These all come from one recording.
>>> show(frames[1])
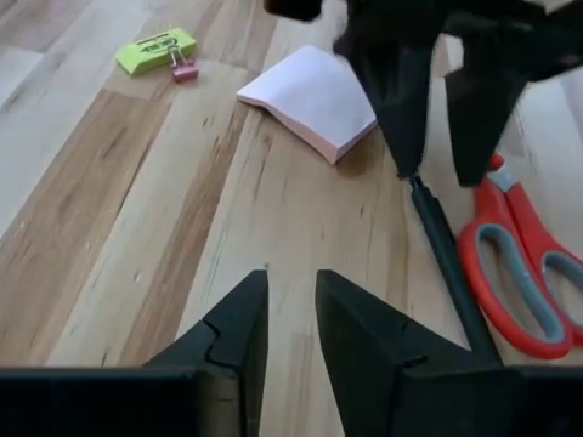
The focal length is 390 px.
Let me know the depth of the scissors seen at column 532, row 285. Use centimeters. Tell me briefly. Looks like 19.5cm.
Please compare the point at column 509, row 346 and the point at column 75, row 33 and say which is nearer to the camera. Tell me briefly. The point at column 509, row 346, by the look of it.
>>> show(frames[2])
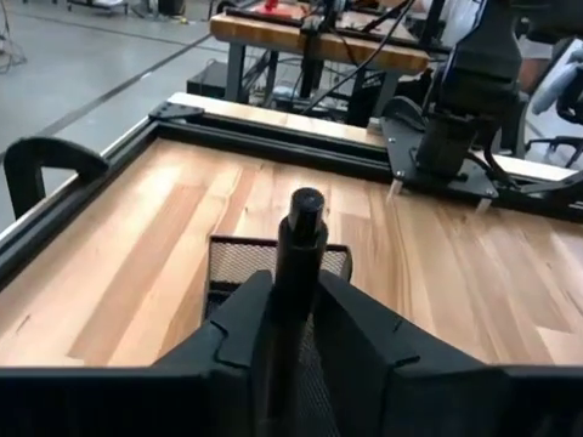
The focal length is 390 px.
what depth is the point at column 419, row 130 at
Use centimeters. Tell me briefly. Close to 59.8cm.
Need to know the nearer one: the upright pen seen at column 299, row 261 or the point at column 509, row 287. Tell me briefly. The upright pen seen at column 299, row 261, it seems.
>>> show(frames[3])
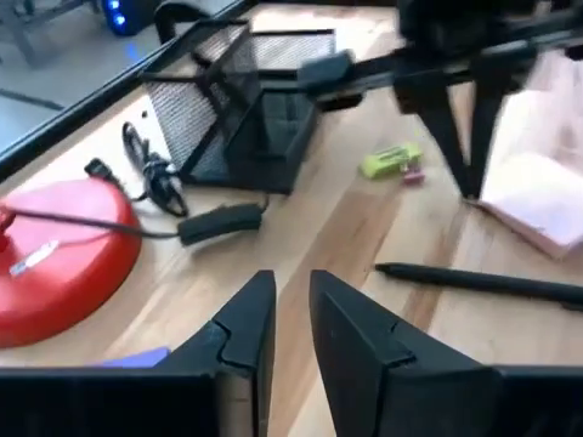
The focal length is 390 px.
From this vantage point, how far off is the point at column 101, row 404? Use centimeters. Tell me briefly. That's 3.4cm.
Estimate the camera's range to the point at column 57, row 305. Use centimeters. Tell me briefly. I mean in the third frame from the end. It's 15.4cm away.
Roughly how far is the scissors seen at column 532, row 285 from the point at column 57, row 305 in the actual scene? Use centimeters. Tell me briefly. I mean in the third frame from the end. The distance is about 21.5cm.
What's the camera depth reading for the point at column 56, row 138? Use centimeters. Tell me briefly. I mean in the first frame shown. Roughly 19.9cm from the viewpoint.
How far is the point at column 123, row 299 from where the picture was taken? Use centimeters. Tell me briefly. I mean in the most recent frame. 25.8cm or so.
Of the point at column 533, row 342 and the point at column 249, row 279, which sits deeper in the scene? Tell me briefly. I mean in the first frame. The point at column 533, row 342.
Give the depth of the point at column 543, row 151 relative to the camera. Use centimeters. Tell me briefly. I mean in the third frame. Close to 32.5cm.
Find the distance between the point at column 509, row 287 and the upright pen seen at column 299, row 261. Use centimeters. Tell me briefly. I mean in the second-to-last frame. Straight line: 35.3cm.
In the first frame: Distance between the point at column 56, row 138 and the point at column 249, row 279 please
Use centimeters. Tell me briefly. Close to 16.3cm.
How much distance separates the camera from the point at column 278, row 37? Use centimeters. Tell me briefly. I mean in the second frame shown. Close to 135.7cm.
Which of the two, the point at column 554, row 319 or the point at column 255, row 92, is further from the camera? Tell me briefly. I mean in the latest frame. I'd go with the point at column 255, row 92.
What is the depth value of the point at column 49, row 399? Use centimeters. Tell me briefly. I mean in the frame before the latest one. 3.3cm, roughly.
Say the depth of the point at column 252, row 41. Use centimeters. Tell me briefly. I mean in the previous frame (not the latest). Around 137.6cm.
